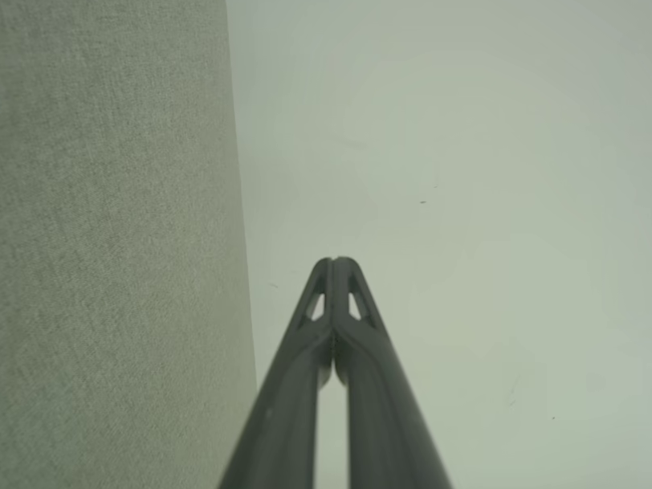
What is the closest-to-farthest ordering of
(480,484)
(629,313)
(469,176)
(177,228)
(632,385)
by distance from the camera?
1. (177,228)
2. (469,176)
3. (629,313)
4. (632,385)
5. (480,484)

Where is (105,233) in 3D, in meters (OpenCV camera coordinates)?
(-0.094, -0.005, 0.165)

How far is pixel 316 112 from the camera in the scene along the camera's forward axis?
54.6 centimetres

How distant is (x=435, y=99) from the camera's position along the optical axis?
52.2 centimetres

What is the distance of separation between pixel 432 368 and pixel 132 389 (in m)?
0.639

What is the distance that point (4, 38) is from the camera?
108mm

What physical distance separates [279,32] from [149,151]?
0.382 meters

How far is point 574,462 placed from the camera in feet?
2.651

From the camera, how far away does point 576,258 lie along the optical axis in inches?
23.41

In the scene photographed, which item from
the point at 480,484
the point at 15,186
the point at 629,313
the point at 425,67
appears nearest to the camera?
the point at 15,186

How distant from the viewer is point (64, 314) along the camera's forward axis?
14.9 centimetres

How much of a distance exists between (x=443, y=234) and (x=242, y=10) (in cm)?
42.7

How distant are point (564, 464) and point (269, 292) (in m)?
0.714

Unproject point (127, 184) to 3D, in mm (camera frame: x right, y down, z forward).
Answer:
(-91, -28, 177)

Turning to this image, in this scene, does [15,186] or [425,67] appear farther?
[425,67]

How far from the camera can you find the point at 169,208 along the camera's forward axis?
222mm

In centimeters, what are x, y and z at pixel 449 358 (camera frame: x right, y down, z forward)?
(22.4, 20.9, 72.7)

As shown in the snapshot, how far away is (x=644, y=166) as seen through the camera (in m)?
0.515

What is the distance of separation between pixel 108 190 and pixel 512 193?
0.545 m

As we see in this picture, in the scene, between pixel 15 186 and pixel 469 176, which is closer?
pixel 15 186

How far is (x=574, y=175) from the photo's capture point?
538 mm

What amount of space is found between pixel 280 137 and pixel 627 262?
1.820ft
